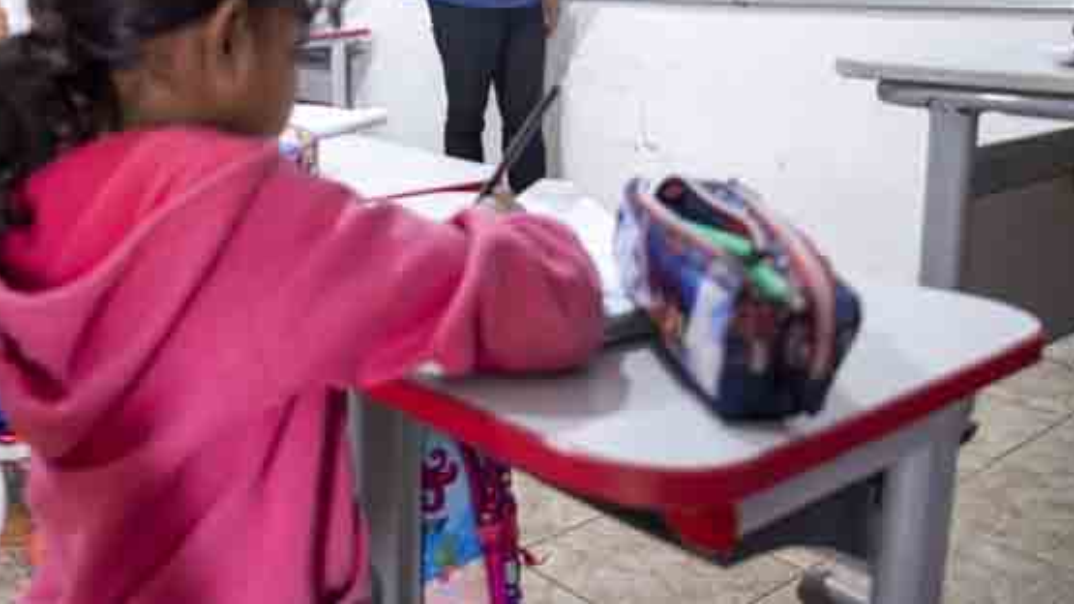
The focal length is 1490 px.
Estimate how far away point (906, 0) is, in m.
2.995
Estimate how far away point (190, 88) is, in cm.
127.6
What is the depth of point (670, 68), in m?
3.560
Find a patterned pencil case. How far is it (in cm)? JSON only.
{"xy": [734, 297], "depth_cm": 107.6}
